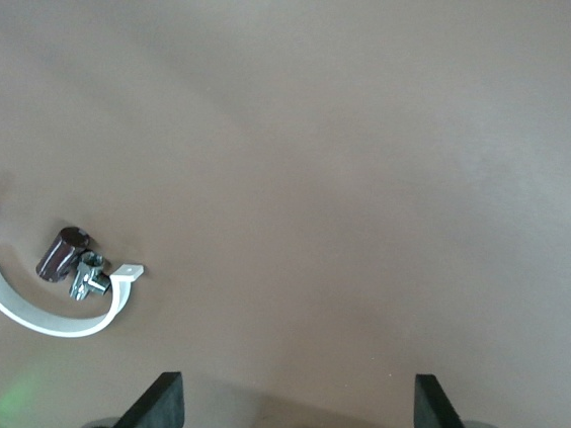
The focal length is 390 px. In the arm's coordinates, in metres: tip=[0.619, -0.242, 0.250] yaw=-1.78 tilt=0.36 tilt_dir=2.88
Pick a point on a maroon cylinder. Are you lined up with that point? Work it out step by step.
Maroon cylinder: at (71, 242)
Going straight down, the gripper lands at: (317, 199)
Offset right in the image ≈ -0.256 m
Offset up in the image ≈ -0.039 m
Image right, in the arm's axes = (cos(yaw), sin(yaw)) = (cos(-1.78), sin(-1.78)) = (-0.208, -0.978)
Image up, in the arm's axes = (-sin(yaw), cos(yaw)) = (0.978, -0.208)
Move = offset right × image right + offset up × image up = -0.256 × (-0.208, -0.978) + (-0.039) × (0.978, -0.208) = (0.015, 0.258) m
Goal = tip + move = (0.619, -0.242) + (0.015, 0.258) = (0.634, 0.016) m
Distance to move = √(0.015² + 0.258²) = 0.258 m
Lined up (within 0.02 m)? 0.258 ≥ 0.02, so no
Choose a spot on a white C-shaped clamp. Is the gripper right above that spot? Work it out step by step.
White C-shaped clamp: at (51, 324)
Going straight down, the gripper lands at: (317, 199)
Offset right in the image ≈ -0.323 m
Offset up in the image ≈ -0.152 m
Image right, in the arm's axes = (cos(yaw), sin(yaw)) = (cos(-1.78), sin(-1.78)) = (-0.208, -0.978)
Image up, in the arm's axes = (-sin(yaw), cos(yaw)) = (0.978, -0.208)
Move = offset right × image right + offset up × image up = -0.323 × (-0.208, -0.978) + (-0.152) × (0.978, -0.208) = (-0.081, 0.348) m
Goal = tip + move = (0.619, -0.242) + (-0.081, 0.348) = (0.538, 0.106) m
Distance to move = √((-0.081)² + 0.348²) = 0.357 m
Lined up (within 0.02 m)? 0.357 ≥ 0.02, so no
